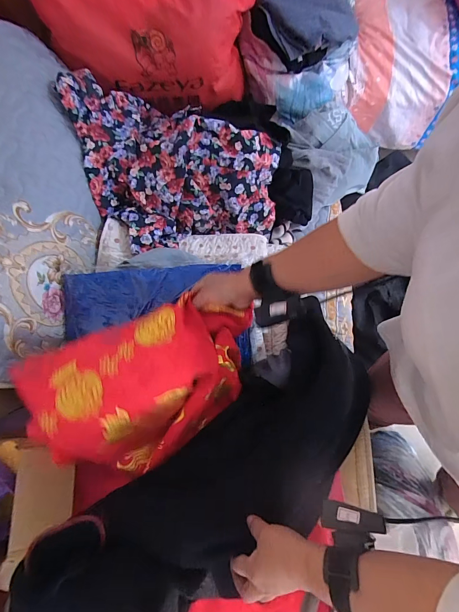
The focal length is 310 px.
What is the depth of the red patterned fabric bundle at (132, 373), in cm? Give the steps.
Endpoints: (22, 401), (252, 307)
True size ≈ 39.9 cm
Size in the image = √((252 − 22)² + (401 − 307)²) = 248 px
Depth = focal length × true size / size in the image = 310 × 39.9 / 248 = 49.9 cm
